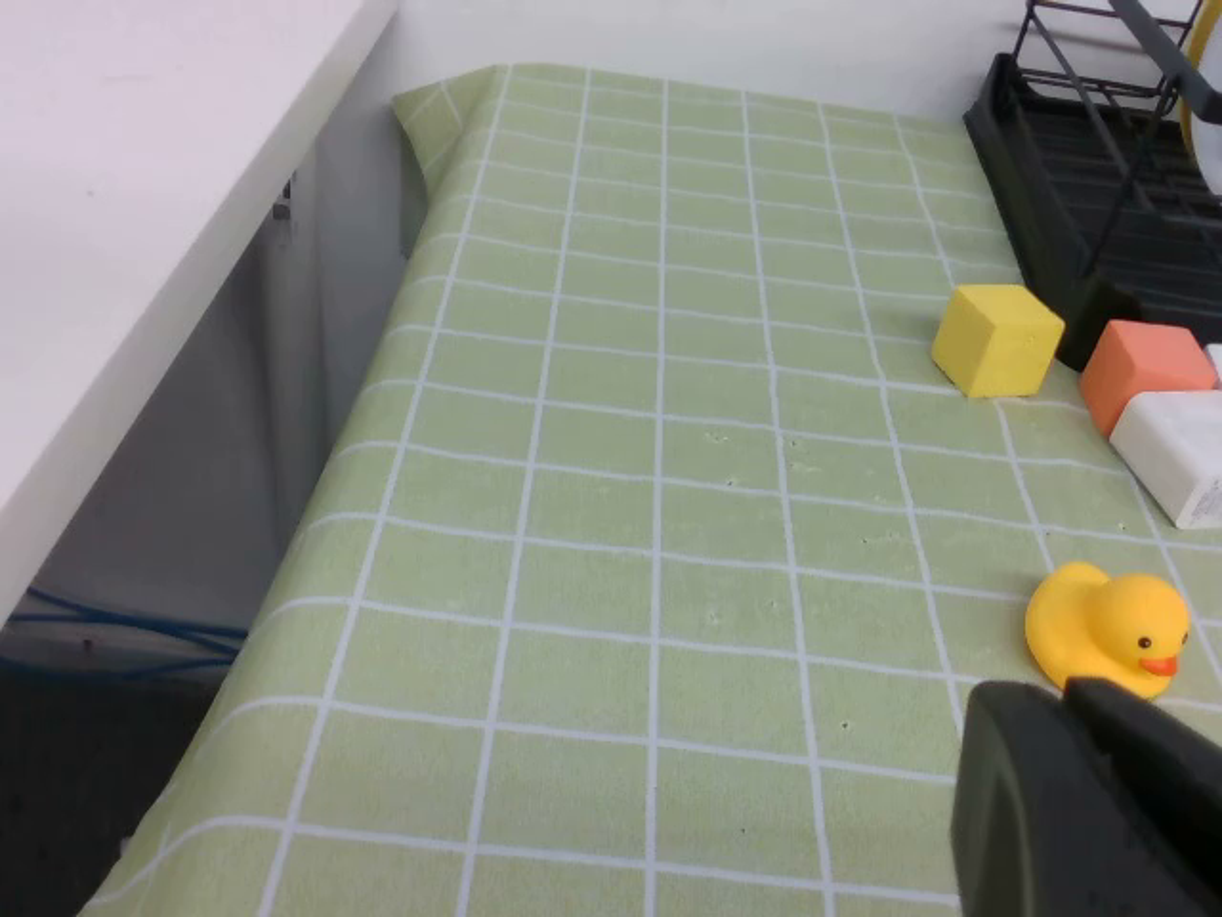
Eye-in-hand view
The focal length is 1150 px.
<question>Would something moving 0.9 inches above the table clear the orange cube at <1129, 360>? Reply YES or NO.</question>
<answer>NO</answer>
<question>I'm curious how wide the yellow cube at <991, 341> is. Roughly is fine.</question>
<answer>2 inches</answer>
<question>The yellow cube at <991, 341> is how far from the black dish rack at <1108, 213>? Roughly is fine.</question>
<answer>8 inches</answer>
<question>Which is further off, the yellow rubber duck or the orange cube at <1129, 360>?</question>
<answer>The orange cube</answer>
